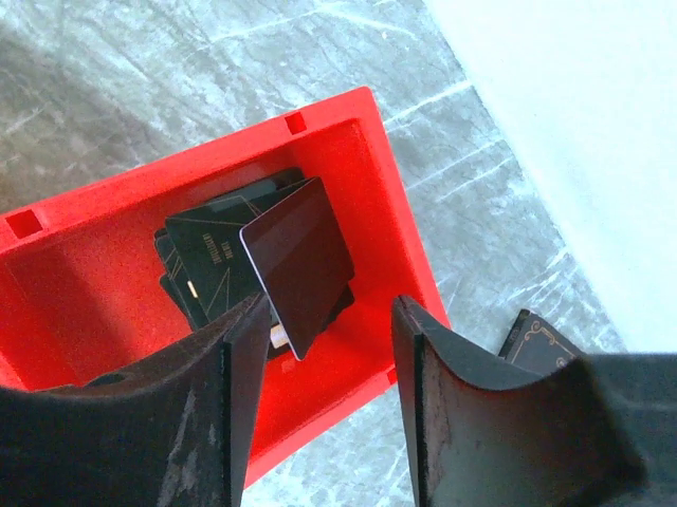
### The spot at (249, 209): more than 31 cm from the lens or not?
no

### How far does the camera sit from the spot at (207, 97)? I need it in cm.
20.8

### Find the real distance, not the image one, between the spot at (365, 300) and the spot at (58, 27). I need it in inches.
7.4

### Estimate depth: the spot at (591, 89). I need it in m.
0.221

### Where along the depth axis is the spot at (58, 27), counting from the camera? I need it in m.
0.179

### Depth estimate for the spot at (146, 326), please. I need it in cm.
20.3

